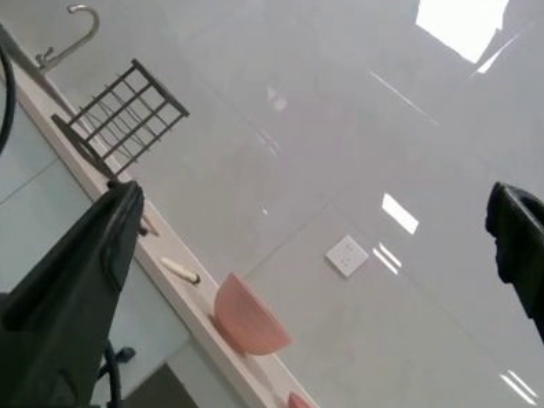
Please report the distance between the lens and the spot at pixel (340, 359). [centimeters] Approximately 111.3 cm.
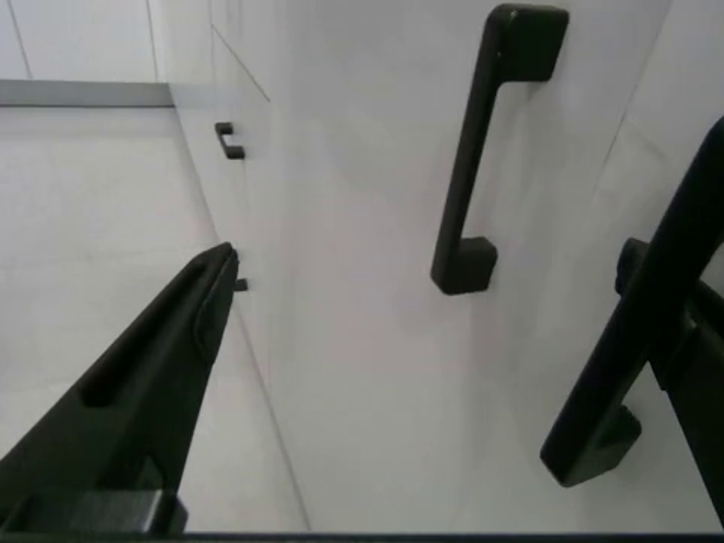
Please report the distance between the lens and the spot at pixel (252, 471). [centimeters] Approximately 72.7 cm.
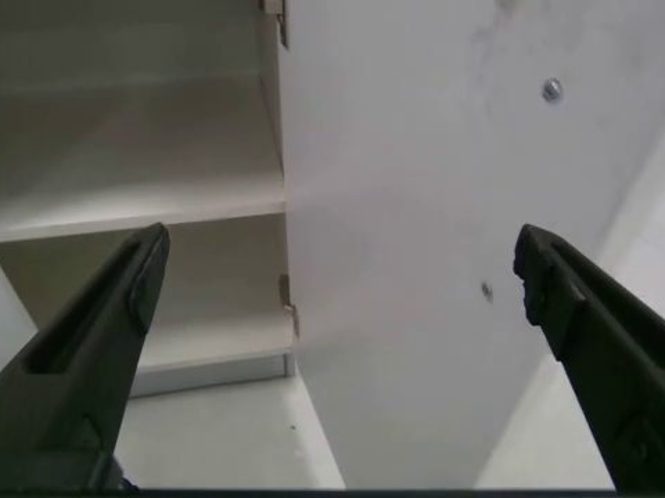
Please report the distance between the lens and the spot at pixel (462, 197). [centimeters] Approximately 19.0 cm.
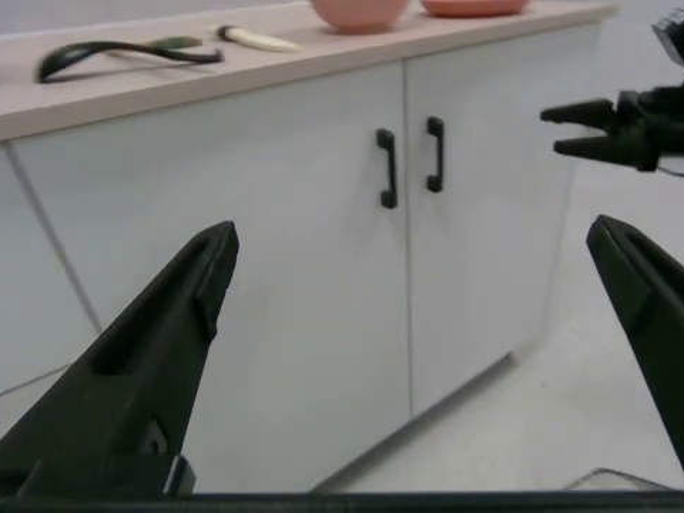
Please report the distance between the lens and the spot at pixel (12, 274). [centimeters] Approximately 42.9 cm.
